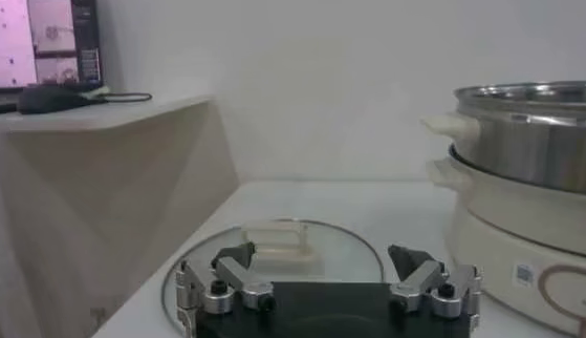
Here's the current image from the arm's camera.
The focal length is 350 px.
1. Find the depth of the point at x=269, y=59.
Around 76.6 centimeters.
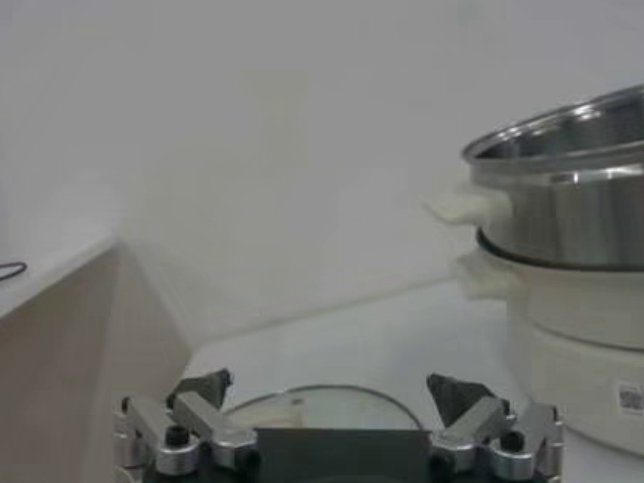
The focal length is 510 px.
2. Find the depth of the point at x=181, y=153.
Around 75.2 centimeters.
